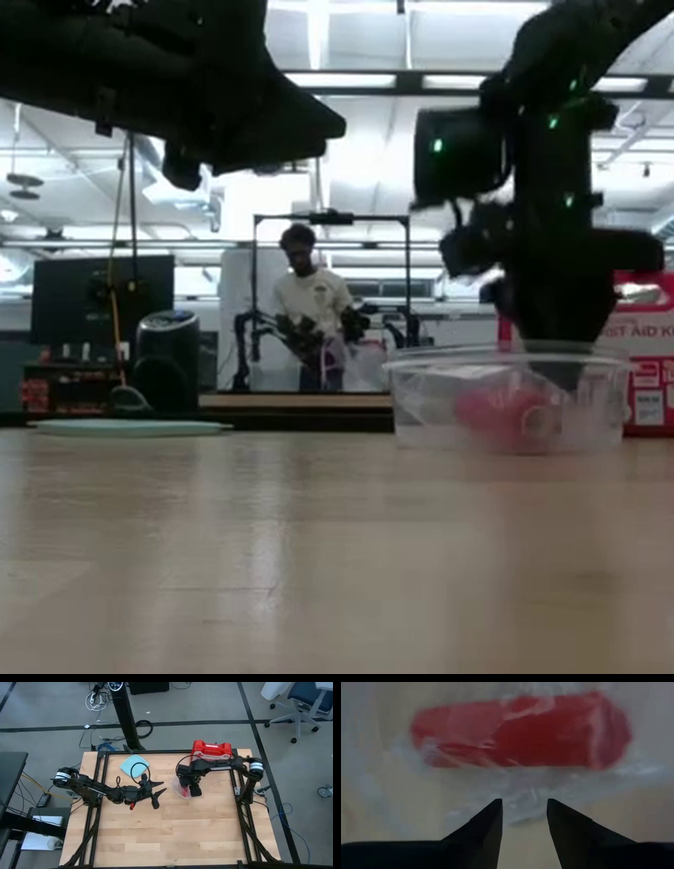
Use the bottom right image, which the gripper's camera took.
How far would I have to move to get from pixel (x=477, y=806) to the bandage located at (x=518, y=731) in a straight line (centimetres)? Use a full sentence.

The 3D distance between pixel (x=477, y=806) and the bandage located at (x=518, y=731) comes to 7.9cm.

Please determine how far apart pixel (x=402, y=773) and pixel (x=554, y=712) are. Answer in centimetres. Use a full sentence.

The 3D distance between pixel (x=402, y=773) and pixel (x=554, y=712) comes to 12.4cm.

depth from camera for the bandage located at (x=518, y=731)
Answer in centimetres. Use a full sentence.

From the viewpoint of this photo, the bandage located at (x=518, y=731) is 9.7cm away.

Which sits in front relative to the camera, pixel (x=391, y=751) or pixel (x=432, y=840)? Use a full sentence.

Of pixel (x=432, y=840) and pixel (x=391, y=751), the one nearer the lens is pixel (x=391, y=751).

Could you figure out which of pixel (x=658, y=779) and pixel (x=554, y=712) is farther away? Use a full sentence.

Checking pixel (x=658, y=779) against pixel (x=554, y=712), the farther from the camera turns out to be pixel (x=658, y=779).

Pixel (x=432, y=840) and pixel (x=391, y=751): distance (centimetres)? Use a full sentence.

The vector from pixel (x=432, y=840) to pixel (x=391, y=751) has a length of 8.8cm.

